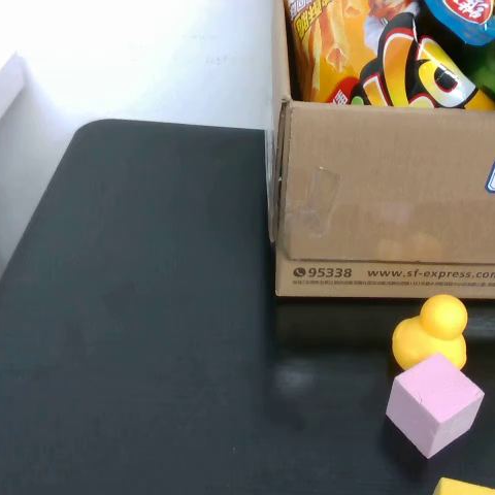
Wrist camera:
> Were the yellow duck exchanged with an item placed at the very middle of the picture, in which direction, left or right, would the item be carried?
right
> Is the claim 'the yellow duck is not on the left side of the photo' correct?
yes
